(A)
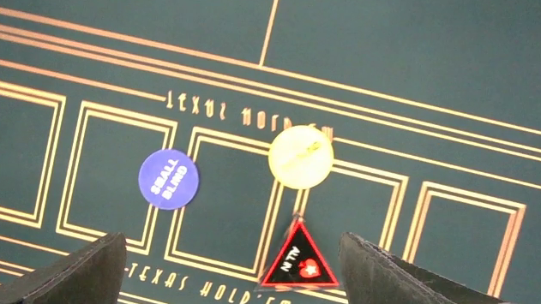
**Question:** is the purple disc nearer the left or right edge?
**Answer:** Left

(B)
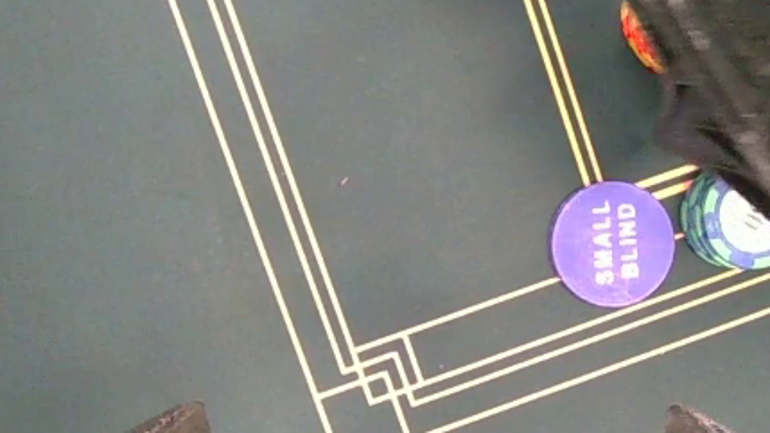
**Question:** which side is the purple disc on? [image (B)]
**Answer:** Right

